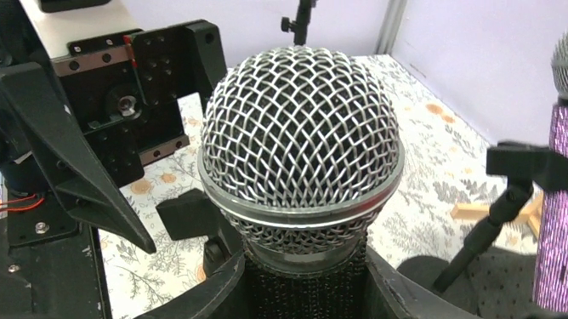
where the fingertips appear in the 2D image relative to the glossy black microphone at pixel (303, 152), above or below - below
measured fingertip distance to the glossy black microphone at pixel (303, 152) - 3 in
